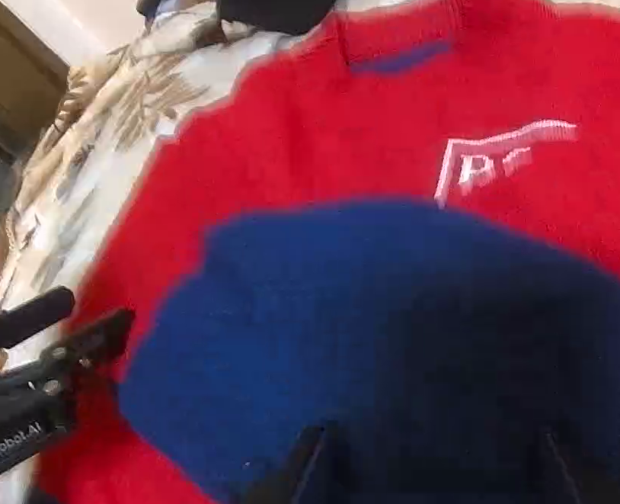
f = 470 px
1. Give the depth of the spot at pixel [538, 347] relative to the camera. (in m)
about 0.101 metres
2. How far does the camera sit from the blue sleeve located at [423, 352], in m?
about 0.117 metres
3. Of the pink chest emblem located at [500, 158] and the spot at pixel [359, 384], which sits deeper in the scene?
the pink chest emblem located at [500, 158]
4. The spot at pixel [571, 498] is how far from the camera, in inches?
about 2.7 inches
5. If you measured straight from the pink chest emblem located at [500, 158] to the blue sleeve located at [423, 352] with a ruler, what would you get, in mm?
about 84 millimetres
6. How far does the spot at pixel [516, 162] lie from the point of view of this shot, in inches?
about 6.0 inches
